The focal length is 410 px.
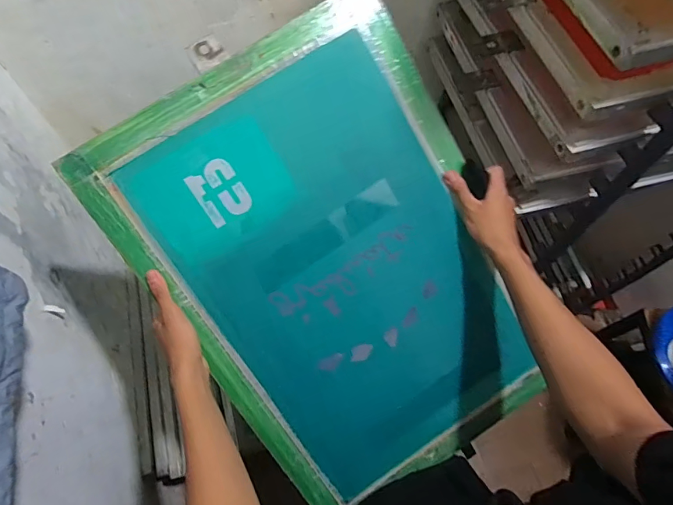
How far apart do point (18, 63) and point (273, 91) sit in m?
0.614

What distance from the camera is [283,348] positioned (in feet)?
1.899

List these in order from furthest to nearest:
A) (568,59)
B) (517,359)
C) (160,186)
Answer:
(517,359), (568,59), (160,186)

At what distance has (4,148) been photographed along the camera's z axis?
0.712 m

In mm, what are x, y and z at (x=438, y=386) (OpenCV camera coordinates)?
(155, 205, 631)

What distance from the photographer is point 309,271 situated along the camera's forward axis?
1.871 feet

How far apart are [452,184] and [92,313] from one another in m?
0.803

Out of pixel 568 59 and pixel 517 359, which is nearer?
pixel 568 59

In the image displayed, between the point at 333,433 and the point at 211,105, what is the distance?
494 millimetres

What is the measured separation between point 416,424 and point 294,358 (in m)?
0.223

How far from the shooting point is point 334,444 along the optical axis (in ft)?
2.019

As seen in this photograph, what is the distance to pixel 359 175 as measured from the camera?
1.861 ft

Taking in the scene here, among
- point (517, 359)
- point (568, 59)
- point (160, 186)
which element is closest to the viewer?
point (160, 186)

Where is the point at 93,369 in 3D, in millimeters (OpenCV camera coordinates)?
(-502, 242, 825)

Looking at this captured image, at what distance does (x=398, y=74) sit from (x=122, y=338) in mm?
903

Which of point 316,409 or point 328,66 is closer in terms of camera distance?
point 328,66

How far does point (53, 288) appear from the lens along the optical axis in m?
0.758

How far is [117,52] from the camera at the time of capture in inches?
31.78

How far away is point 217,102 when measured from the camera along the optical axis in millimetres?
511

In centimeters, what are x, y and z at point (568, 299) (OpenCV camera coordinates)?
(89.2, 18.2, 160.8)

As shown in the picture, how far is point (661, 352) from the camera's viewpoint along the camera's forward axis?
1.029 meters

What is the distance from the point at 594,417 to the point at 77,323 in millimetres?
872

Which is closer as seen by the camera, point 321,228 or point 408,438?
point 321,228
